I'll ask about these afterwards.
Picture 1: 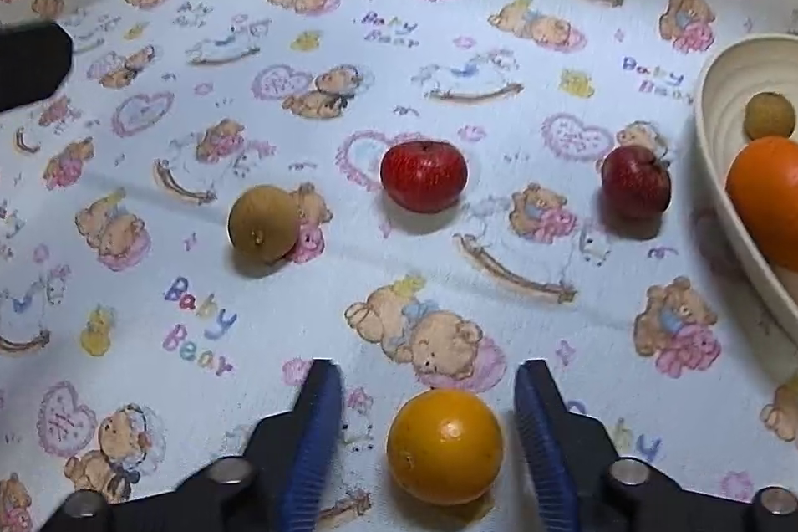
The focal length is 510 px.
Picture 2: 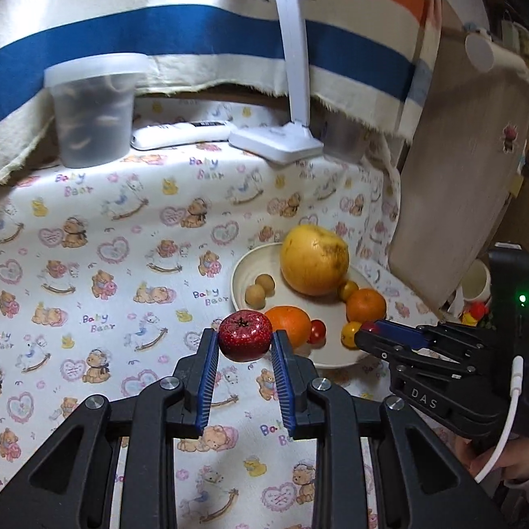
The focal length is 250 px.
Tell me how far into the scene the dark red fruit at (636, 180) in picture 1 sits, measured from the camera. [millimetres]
approximately 153 mm
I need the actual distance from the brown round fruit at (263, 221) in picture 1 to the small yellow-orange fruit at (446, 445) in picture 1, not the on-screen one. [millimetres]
approximately 87 mm
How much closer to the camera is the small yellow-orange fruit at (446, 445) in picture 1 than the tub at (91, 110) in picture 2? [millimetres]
48 mm
